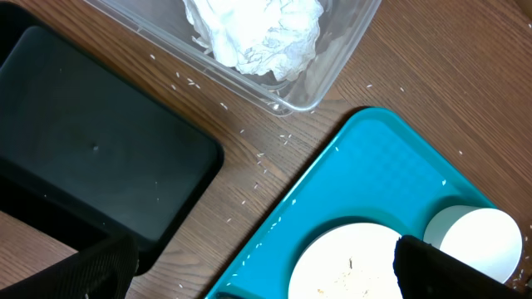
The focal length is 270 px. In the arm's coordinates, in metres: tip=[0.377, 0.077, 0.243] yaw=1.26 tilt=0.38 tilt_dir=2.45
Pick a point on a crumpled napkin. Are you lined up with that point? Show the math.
Crumpled napkin: pixel (258, 33)
Where the gripper would land: (236, 155)
Gap right in the image: about 0.023 m
Gap up in the image: about 0.140 m
Image right, in the arm's axes = (cos(yaw), sin(yaw)) = (cos(1.26), sin(1.26)) = (0.306, 0.952)
Image up, in the arm's axes = (-sin(yaw), cos(yaw)) = (-0.952, 0.306)
Move = gap right * image right + gap up * image up = 0.023 * (0.306, 0.952) + 0.140 * (-0.952, 0.306) = (-0.126, 0.065) m
Goal = tip + move = (0.377, 0.077) + (-0.126, 0.065) = (0.251, 0.142) m
Distance to move = sqrt((-0.126)^2 + 0.065^2) = 0.142 m
Lined up (within 0.02 m)? 0.142 >= 0.02, so no
